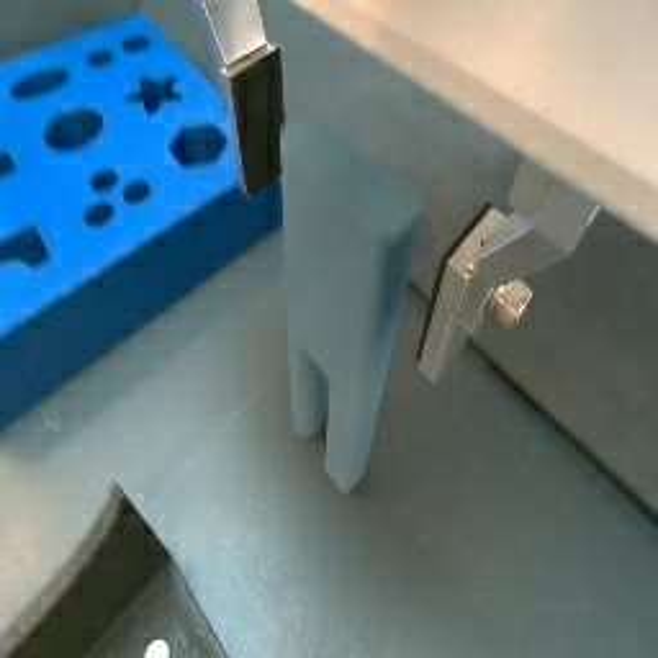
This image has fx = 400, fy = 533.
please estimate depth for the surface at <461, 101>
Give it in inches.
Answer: About 3.0in.
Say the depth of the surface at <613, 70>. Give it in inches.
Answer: About 2.4in.
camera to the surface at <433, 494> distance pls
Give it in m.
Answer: About 0.234m.
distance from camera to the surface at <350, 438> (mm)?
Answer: About 189mm.
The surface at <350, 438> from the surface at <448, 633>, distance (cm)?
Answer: About 9.4cm.
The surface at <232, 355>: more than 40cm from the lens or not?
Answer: No.
